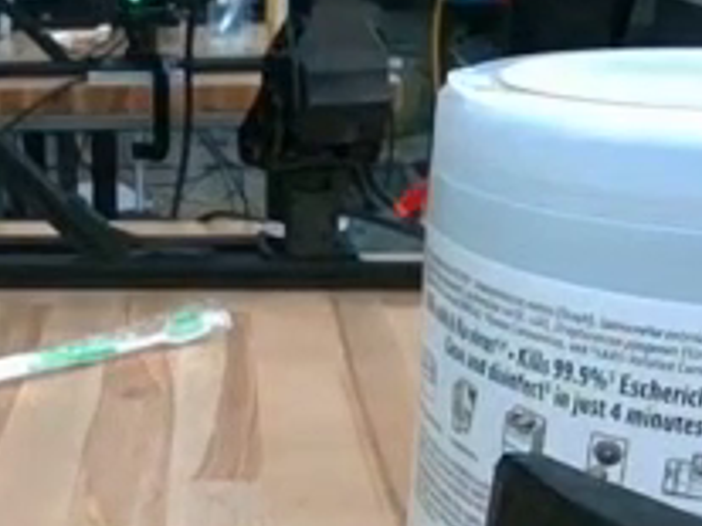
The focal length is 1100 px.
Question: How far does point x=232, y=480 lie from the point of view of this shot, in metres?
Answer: 0.511 metres

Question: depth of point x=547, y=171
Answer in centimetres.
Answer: 16.7 centimetres

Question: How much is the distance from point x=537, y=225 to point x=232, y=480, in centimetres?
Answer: 36.6 centimetres

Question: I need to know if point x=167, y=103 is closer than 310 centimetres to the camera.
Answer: yes

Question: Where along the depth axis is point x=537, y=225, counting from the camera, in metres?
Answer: 0.170 metres

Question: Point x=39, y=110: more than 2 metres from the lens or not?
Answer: no

